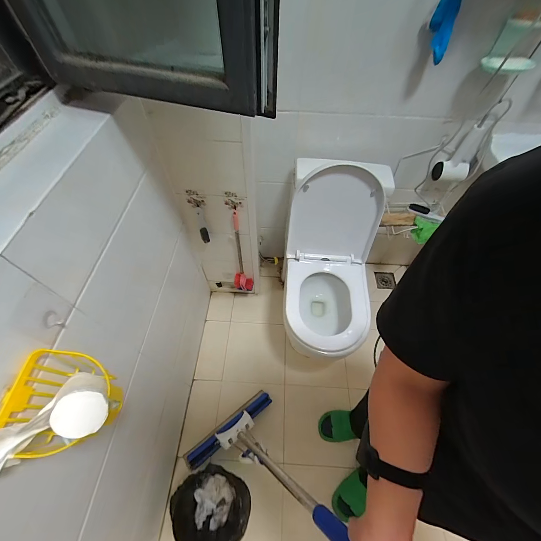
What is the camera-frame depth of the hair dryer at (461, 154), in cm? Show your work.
Edge pixels: (487, 118), (431, 176)
Actual size parallel to the image plane ≈ 30.4 cm
Size in pixels = √((487 - 431)² + (176 - 118)²) = 81 px
Focal length ≈ 260 px
Distance = focal length × actual size / size in pixels = 260 × 30.4 / 81 = 97.6 cm
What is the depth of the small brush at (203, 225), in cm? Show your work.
Edge pixels: (197, 206), (206, 243)
Actual size parallel to the image plane ≈ 15.0 cm
Size in pixels = √((206 - 197)² + (243 - 206)²) = 38 px
Distance = focal length × actual size / size in pixels = 260 × 15.0 / 38 = 102.6 cm
